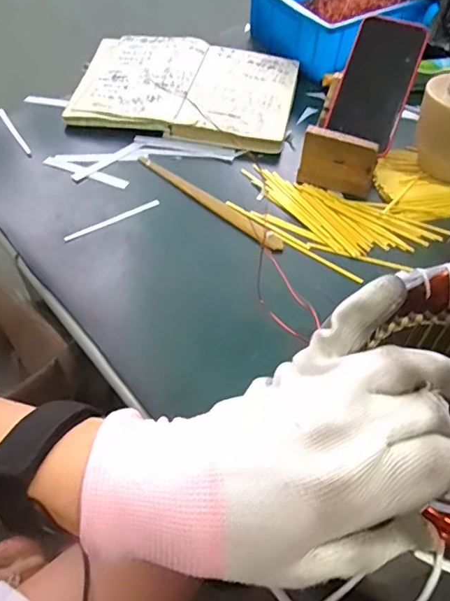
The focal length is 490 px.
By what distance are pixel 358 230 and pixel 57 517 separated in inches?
16.81

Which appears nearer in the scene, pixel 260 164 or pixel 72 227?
pixel 72 227

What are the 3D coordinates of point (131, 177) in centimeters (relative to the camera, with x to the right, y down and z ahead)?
(-10.9, -14.3, 56.6)

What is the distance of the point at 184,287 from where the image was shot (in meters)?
0.502

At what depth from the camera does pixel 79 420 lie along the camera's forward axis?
21.9 cm

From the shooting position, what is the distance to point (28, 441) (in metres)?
0.202

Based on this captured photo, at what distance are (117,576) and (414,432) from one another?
40.0cm

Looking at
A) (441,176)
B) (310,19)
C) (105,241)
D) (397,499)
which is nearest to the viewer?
(397,499)

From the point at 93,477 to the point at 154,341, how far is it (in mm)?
319

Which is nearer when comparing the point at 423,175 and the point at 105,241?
the point at 105,241

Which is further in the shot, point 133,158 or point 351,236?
point 133,158

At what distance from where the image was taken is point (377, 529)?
0.186m

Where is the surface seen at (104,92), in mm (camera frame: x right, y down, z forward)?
(-159, -273, 640)

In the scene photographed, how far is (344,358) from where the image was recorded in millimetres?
202

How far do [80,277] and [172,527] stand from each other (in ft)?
1.128

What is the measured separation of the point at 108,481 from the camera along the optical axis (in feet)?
0.607

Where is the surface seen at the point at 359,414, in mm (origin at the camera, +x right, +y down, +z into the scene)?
(51, 43, 184)

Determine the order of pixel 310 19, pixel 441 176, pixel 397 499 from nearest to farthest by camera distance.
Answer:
1. pixel 397 499
2. pixel 441 176
3. pixel 310 19

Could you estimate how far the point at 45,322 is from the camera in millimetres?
813

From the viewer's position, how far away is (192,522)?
17.6 centimetres

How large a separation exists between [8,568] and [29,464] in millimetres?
433

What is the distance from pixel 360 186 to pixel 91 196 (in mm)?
302

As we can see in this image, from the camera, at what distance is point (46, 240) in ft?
1.631
